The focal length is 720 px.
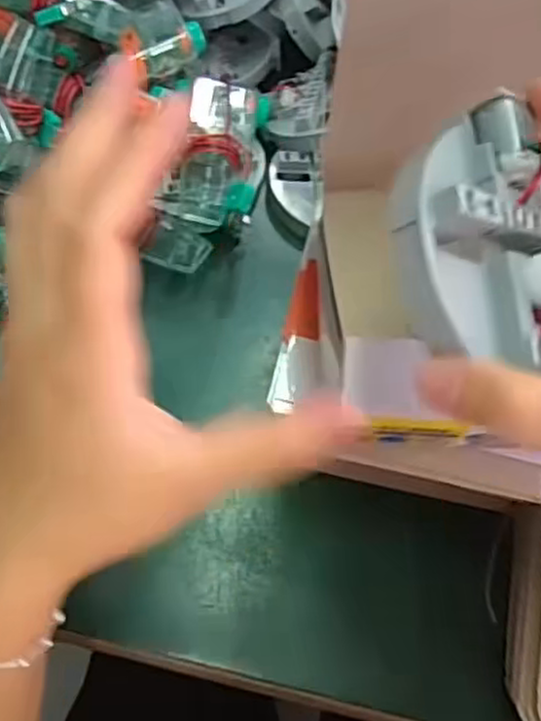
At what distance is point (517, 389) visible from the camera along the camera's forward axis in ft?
0.68

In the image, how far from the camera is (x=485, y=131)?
0.25 m

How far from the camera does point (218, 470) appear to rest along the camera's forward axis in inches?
8.81

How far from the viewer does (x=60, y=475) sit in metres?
0.22

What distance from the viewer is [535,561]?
355 millimetres

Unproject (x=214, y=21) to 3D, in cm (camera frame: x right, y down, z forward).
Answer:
(-4.0, -24.3, 50.0)

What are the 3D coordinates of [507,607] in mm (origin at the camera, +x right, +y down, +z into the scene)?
(117, 123, 378)

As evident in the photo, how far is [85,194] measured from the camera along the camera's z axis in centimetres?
18.3

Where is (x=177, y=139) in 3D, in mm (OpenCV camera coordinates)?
(-25, -60, 191)

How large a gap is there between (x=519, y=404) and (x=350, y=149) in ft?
0.56

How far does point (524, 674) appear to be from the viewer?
1.120 ft

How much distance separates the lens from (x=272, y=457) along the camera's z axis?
0.23 m

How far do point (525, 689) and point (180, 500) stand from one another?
20.8 centimetres

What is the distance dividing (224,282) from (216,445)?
26.0 centimetres

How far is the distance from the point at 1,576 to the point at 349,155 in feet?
0.76

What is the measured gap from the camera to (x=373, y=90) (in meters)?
0.32
